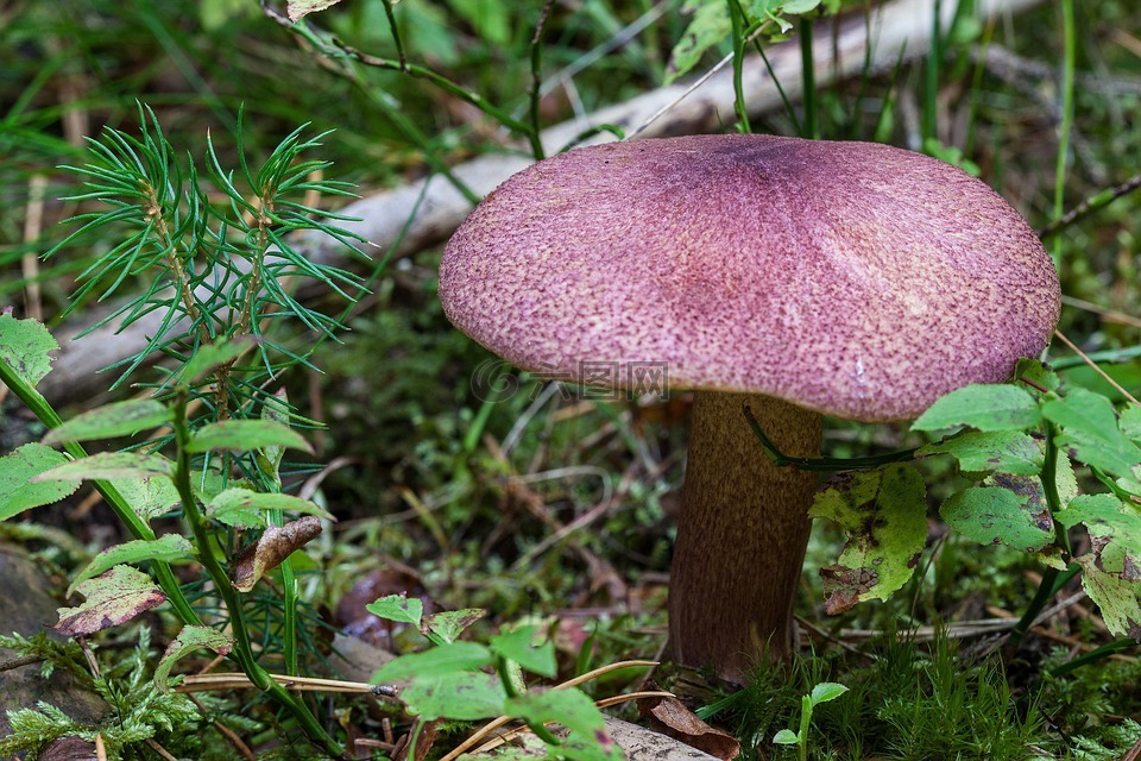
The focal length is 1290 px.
Prompt: The serrated leaf at (874, 533): how wide? Give it in inches. Number only.
Response: 0.8

Prompt: Edge to edge, how wide is the mushroom? Give it in inches. Number only.
Response: 3.7

Prompt: How wide do my fingers need to spread to hold the mushroom stem at (741, 534)? Give it in inches. Number only.
Response: 1.0

